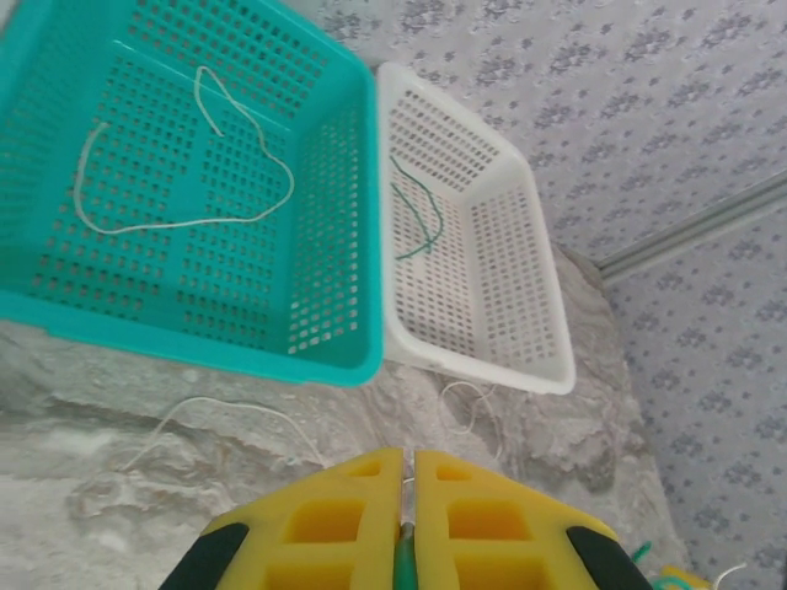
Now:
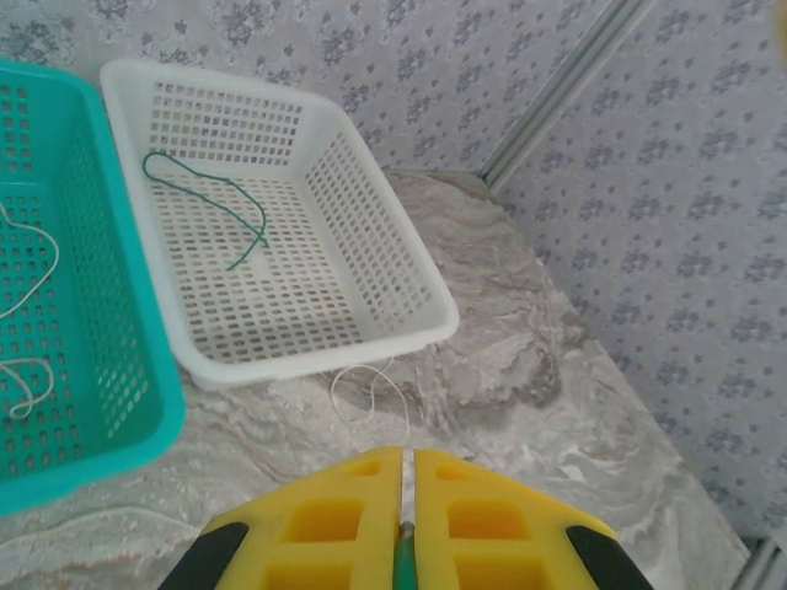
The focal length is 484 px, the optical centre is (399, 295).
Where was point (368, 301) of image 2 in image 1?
[491, 335]
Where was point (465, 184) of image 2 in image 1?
[584, 269]
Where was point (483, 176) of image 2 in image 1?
[600, 268]
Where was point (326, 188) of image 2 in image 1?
[488, 225]
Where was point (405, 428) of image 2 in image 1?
[485, 454]
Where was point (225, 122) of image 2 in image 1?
[437, 139]
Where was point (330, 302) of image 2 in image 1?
[460, 321]
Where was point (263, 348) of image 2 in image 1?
hidden
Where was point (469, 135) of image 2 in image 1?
[607, 229]
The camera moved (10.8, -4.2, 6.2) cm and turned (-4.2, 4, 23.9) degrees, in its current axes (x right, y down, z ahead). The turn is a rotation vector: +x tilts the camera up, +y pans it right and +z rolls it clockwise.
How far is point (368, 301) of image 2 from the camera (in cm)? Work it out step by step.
Match in image 1: (491, 335)
Lens distortion: small
Without the rotation = (491, 335) rotated by (4.2, -4, -23.9) degrees = (458, 267)
Disparity in x = 458 - 368 = 90 px
Pixels from centre = 458 - 399 = 59 px
Depth = (focal length * move right - pixels from centre * move ahead) / disparity = (484 * 10.8 - 59 * 6.2) / 90 = (5227.2 - 365.8) / 90 = 4861.4 / 90 = 54.0 cm
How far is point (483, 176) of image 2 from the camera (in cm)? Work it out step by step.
Match in image 1: (600, 268)
Lens distortion: small
Without the rotation = (600, 268) rotated by (4.2, -4, -23.9) degrees = (530, 163)
Disparity in x = 530 - 483 = 47 px
Pixels from centre = 530 - 399 = 131 px
Depth = (focal length * move right - pixels from centre * move ahead) / disparity = (484 * 10.8 - 131 * 6.2) / 47 = (5227.2 - 812.2) / 47 = 4415 / 47 = 93.9 cm
